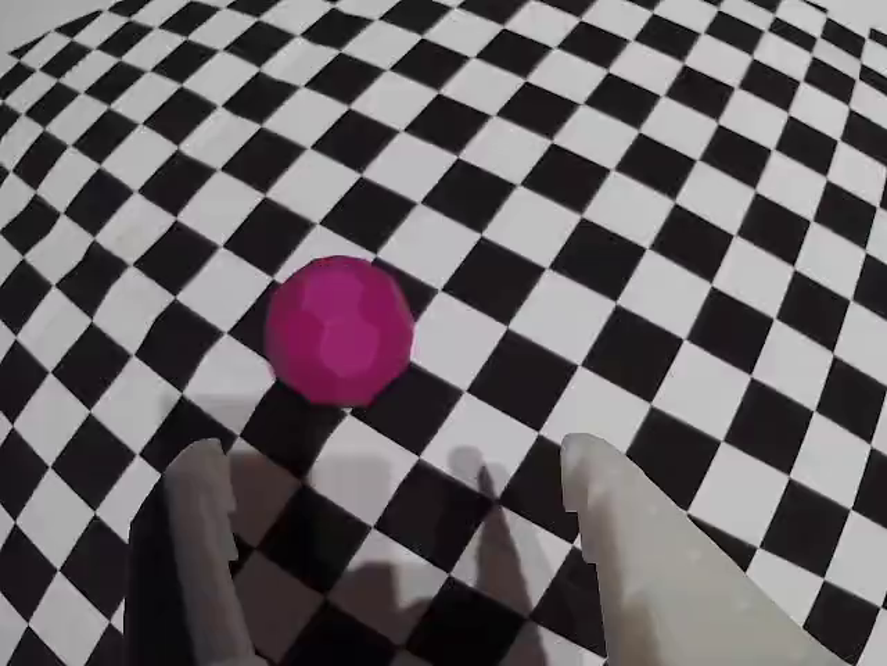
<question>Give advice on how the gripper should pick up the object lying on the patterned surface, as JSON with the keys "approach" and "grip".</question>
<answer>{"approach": "Centre the open fingers over the object so one is on each side before closing", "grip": "Close slowly and evenly so it doesn't roll or slip away"}</answer>
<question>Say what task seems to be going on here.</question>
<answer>Reaching to grasp a pink ball</answer>
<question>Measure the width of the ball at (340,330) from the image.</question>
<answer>3.3 cm</answer>
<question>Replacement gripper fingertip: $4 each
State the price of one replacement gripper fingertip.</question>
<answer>$4</answer>
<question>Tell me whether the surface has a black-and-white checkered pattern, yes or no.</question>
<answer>Yes, it does.</answer>
